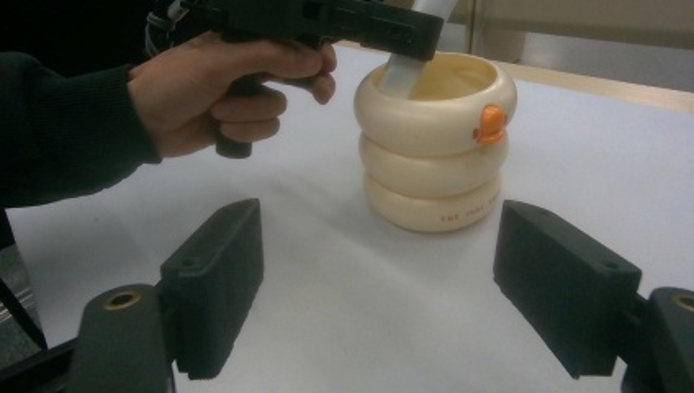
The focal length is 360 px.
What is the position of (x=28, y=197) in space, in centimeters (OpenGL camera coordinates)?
(-20.0, -0.1, -22.2)

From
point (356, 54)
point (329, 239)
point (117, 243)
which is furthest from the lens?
point (356, 54)

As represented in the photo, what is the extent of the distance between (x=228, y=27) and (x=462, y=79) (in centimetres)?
16.4

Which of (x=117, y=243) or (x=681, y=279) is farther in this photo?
(x=117, y=243)

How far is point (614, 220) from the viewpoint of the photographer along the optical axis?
0.25 meters

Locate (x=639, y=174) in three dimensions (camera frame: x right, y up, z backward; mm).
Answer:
(233, 17, -281)

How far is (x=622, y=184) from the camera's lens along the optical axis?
0.901 ft

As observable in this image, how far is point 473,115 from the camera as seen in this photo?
197mm

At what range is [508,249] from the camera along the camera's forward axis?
9.5cm

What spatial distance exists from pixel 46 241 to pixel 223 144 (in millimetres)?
208

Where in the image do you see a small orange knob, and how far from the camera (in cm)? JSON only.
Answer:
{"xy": [491, 125], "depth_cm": 19.7}

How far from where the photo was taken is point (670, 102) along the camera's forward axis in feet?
1.28

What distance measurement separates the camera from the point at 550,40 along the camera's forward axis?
2.44 metres

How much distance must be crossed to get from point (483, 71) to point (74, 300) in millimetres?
329

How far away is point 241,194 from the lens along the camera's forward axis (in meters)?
0.32

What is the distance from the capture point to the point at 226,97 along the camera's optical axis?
211 millimetres

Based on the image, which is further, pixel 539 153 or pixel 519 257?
pixel 539 153

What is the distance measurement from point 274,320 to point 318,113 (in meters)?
0.28
